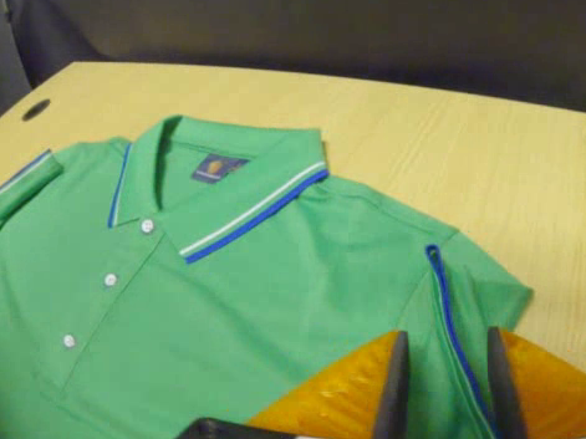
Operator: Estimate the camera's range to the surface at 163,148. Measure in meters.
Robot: I'd say 0.323 m.
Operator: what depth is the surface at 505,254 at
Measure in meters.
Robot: About 0.184 m.
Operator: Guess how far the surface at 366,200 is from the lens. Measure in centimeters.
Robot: 22.8 cm or so.
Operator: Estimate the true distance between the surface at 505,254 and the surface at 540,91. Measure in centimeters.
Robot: The distance is about 19.0 cm.
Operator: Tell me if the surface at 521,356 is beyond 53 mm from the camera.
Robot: Yes
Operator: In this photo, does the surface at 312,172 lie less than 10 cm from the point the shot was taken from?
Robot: No
